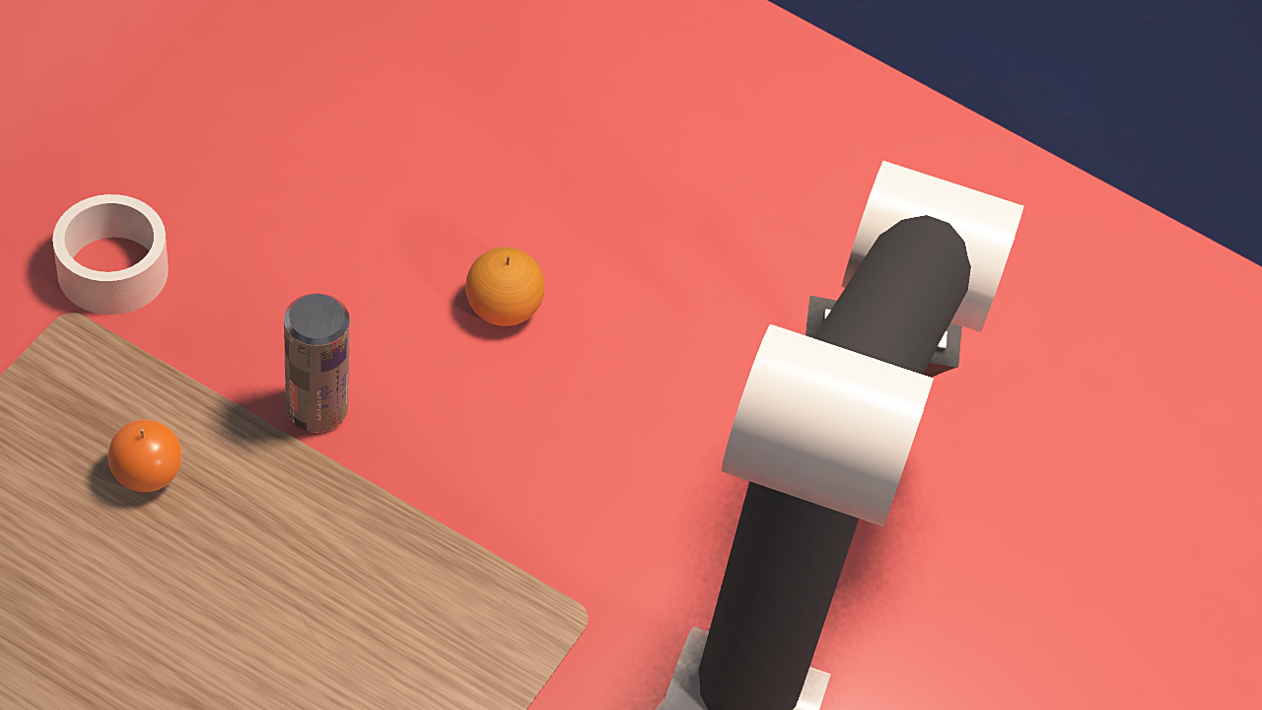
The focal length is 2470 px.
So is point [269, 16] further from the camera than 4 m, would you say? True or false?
False

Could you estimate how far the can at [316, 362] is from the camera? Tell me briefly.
About 2.01 m from the camera.

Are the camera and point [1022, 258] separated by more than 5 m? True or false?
False

